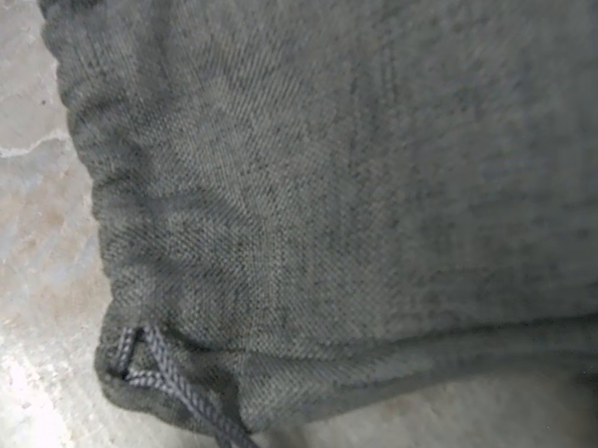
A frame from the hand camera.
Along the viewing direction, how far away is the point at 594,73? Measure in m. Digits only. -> 0.089
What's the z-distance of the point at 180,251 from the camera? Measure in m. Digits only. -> 0.097
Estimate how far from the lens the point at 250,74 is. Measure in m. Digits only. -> 0.104
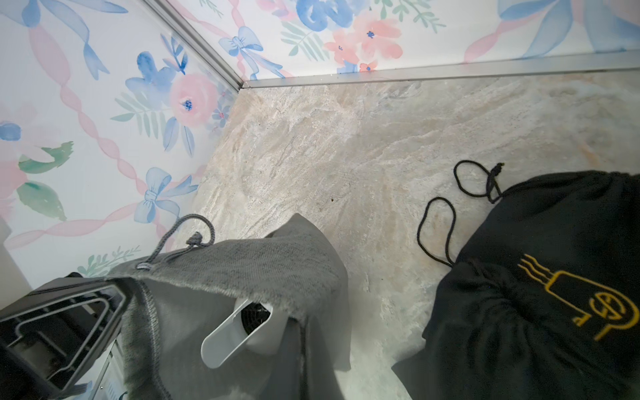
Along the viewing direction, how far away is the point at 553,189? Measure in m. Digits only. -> 0.205
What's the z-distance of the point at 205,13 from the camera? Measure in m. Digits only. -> 0.487
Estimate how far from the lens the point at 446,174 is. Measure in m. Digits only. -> 0.316
